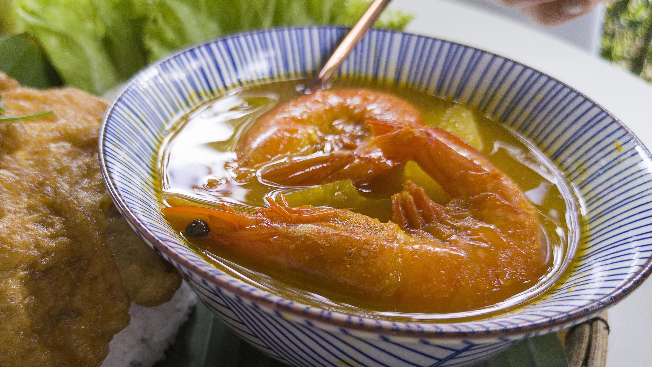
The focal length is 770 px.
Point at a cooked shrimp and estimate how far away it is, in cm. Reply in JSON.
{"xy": [402, 246], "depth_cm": 19.4}
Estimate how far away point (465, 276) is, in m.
0.20
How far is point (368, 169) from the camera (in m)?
0.23
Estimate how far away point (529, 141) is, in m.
0.25
